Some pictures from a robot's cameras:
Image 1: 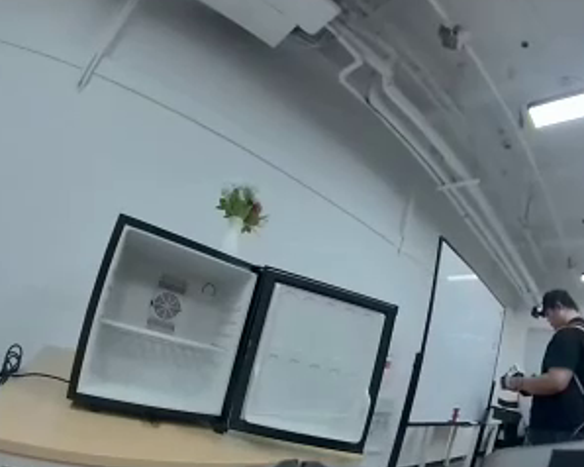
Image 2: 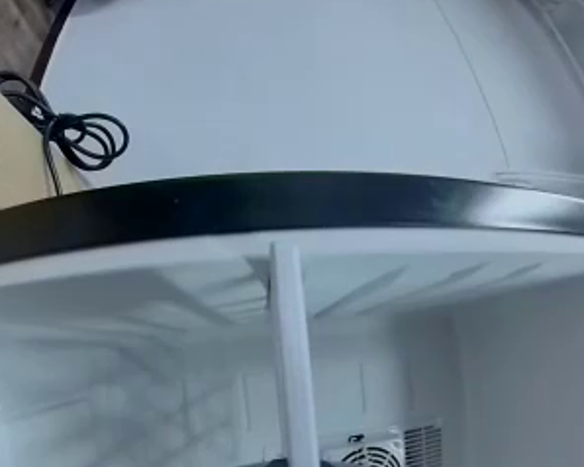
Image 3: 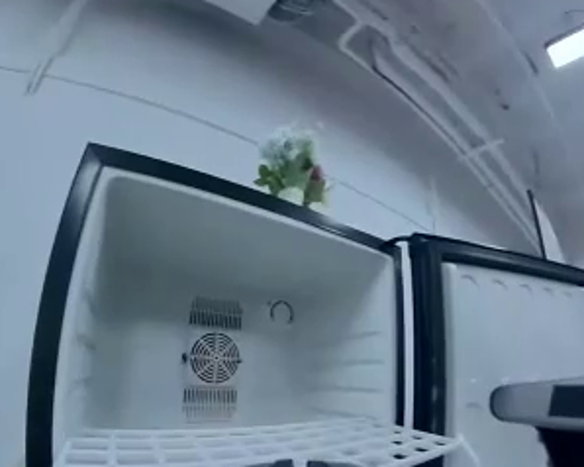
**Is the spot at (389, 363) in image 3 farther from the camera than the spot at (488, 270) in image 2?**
Yes.

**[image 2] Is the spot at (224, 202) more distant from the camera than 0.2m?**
No.

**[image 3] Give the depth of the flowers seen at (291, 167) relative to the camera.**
Around 0.7m.

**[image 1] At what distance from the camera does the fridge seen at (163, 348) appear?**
Around 0.8m.

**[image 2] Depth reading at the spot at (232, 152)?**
Around 1.1m.

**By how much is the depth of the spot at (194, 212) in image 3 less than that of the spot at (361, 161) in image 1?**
2.3m.

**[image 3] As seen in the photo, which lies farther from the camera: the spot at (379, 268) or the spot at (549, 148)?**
The spot at (549, 148).

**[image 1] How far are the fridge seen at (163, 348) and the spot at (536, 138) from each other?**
Around 3.6m.

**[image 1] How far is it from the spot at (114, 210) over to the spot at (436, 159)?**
Around 2.4m.

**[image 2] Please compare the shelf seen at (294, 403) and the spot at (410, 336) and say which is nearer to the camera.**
The shelf seen at (294, 403).

